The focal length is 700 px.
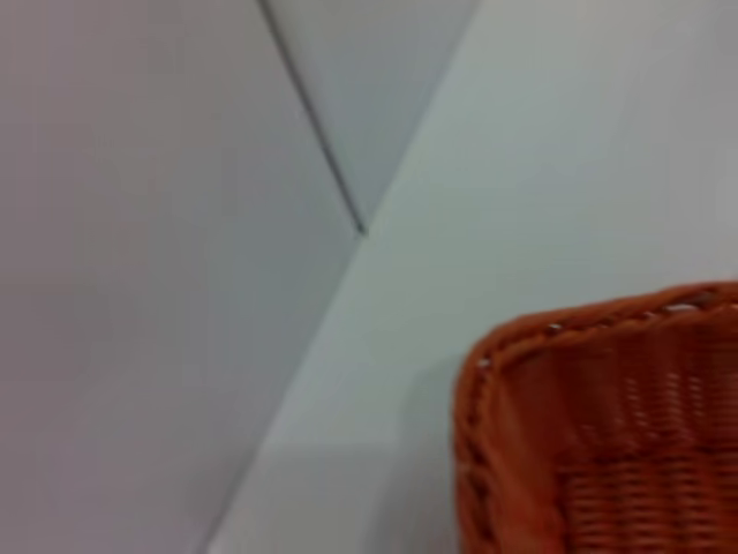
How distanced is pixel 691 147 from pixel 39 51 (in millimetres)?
424

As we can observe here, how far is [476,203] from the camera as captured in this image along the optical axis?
51.0 cm

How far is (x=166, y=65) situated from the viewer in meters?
0.308

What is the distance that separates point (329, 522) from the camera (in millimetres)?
418

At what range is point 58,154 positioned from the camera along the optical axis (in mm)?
268

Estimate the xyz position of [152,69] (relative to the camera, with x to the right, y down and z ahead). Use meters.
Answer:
(-0.089, -0.089, 0.301)

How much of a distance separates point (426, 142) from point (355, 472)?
0.262m

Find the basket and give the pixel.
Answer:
[600, 440]

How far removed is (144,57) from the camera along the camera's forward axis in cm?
29.5

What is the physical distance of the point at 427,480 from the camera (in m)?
0.414

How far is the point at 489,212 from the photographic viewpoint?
50.2cm

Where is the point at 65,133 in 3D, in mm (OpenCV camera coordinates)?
(-112, -56, 269)

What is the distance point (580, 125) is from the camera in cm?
53.0

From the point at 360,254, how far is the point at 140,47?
0.824 ft

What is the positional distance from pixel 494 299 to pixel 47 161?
29.0cm
